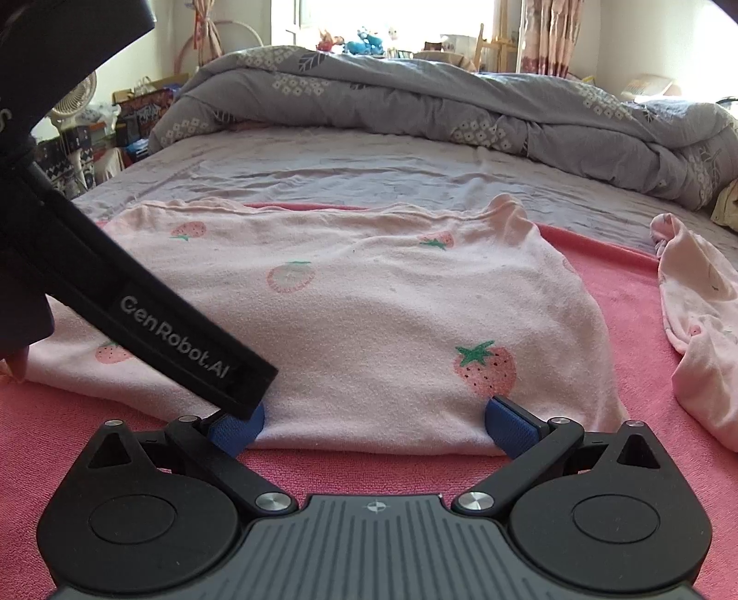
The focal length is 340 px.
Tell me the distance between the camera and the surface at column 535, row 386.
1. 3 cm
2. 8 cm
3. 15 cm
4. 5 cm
3
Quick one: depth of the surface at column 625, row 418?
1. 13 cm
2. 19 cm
1
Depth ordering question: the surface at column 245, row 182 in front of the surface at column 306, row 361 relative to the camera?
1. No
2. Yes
1
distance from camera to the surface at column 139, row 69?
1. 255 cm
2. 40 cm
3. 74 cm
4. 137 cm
4
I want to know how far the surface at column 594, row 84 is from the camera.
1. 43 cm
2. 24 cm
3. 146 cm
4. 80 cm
3
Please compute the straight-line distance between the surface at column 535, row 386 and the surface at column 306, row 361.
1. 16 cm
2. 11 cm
2
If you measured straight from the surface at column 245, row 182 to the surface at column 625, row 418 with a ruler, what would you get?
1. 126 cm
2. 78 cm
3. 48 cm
3
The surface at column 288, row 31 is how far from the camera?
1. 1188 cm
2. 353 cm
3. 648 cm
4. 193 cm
4
